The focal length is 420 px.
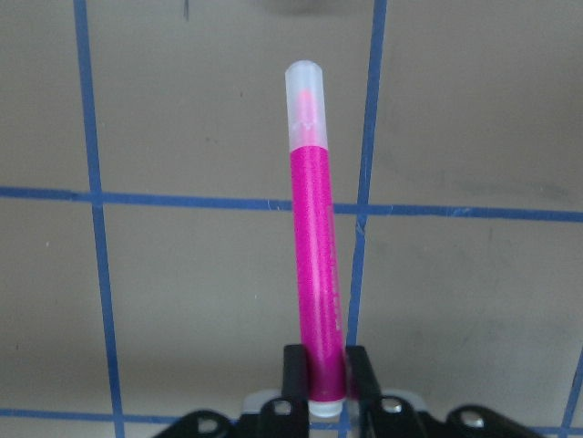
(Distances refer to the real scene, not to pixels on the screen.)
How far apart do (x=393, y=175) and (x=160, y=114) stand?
0.208 meters

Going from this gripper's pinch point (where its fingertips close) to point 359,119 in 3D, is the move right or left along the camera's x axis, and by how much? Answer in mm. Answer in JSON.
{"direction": "right", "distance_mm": 45}

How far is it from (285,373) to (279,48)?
28.3cm

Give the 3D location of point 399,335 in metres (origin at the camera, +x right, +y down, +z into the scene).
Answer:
(0.106, 0.116, 0.422)

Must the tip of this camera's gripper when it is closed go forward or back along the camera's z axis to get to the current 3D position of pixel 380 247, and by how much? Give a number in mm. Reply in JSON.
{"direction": "forward", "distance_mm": 236}

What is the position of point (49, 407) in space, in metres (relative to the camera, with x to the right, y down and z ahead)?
(-0.259, 0.200, 0.447)

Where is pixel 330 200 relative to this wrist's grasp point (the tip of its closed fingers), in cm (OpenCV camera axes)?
(0.3, -6.5, 0.7)

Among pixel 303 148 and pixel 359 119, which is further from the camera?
pixel 359 119

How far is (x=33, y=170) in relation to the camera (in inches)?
14.76

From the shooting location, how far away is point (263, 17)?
34.0cm

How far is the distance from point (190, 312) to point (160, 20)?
0.262 m

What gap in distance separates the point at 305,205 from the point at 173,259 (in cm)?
26.8

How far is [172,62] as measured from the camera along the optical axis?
0.350m

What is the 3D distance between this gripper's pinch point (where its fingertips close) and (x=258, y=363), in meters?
0.290

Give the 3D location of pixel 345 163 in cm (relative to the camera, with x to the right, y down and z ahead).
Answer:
(4.6, -4.9, 37.3)

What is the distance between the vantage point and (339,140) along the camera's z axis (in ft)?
1.205

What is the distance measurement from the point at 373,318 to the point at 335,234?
9.7 centimetres

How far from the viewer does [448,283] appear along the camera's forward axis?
406 mm

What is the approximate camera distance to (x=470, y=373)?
435 millimetres

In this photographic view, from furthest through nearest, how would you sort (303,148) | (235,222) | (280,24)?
1. (235,222)
2. (280,24)
3. (303,148)

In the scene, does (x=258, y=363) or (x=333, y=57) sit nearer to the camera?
(x=333, y=57)

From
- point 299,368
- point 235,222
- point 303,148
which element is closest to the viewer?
point 299,368

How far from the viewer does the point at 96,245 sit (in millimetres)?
395

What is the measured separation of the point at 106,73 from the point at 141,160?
0.248 feet

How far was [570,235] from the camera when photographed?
392mm

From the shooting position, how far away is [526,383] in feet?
1.439
